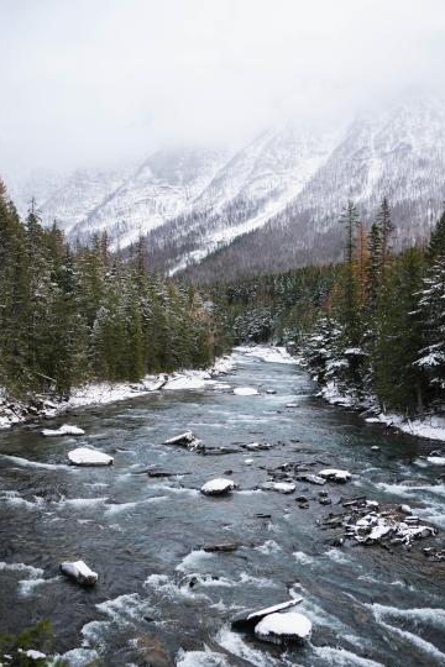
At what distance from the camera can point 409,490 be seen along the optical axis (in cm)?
2241

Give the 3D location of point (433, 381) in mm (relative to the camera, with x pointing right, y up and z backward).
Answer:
(16175, -3675, -36163)

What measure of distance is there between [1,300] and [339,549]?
34700 mm

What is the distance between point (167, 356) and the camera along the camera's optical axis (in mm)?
75385

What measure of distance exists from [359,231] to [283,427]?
48.2 metres

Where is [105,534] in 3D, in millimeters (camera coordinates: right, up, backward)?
(-4325, -7490, -18016)

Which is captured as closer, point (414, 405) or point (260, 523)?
point (260, 523)

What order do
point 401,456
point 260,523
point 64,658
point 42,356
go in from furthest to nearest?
point 42,356 > point 401,456 > point 260,523 > point 64,658

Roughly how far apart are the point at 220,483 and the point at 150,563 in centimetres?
735

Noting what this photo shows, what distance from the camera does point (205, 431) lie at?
119 ft

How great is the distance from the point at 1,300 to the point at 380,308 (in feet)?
109

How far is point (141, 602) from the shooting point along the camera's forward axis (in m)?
13.5

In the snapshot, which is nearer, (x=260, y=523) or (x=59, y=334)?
(x=260, y=523)

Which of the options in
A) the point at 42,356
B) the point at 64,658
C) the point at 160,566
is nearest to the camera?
the point at 64,658

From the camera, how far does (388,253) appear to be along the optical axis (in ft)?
206

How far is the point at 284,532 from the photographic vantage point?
711 inches

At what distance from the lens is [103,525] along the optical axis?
61.7 feet

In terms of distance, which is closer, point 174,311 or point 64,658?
point 64,658

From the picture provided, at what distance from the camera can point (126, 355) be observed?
60.2 m

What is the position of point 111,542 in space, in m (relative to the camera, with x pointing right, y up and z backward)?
(-3.93, -7.50, -17.28)

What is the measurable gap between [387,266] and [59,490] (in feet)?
149

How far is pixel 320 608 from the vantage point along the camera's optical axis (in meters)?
13.0

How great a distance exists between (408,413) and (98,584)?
3259 cm
